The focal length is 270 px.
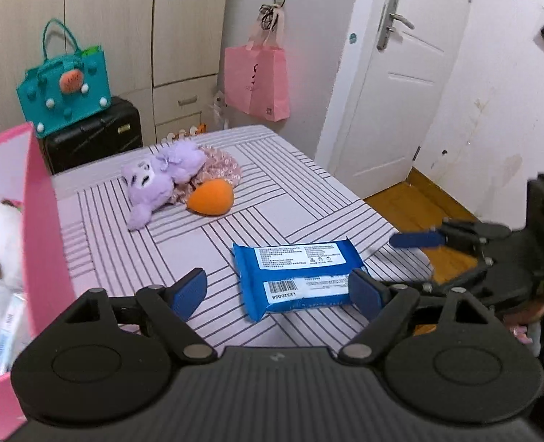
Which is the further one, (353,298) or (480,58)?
(480,58)

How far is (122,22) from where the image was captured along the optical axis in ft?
2.198

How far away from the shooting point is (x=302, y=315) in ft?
0.775

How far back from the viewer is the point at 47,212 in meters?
0.202

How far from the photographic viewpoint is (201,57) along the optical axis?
102.3 cm

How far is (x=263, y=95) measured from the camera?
887 millimetres

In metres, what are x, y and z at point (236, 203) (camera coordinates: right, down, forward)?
(-0.043, -0.022, 0.328)

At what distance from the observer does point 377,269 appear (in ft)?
0.939

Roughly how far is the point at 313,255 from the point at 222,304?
0.101 m

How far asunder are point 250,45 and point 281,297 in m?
0.976

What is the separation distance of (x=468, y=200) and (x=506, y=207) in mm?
267

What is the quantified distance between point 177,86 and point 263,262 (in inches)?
42.81

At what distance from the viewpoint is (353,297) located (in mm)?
132

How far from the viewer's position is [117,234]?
0.262 meters

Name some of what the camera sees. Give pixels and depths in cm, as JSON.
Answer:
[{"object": "white door", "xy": [400, 93], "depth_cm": 97.3}, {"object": "floral cloth", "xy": [224, 166], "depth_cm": 33.8}, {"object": "black suitcase", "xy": [98, 133], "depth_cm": 69.8}, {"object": "orange plush", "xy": [210, 196], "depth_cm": 28.9}]

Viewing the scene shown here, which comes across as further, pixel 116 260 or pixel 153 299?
pixel 116 260

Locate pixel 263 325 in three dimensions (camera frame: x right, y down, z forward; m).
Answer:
(-0.008, 0.090, 0.223)

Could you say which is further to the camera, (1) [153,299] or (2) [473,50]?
(2) [473,50]
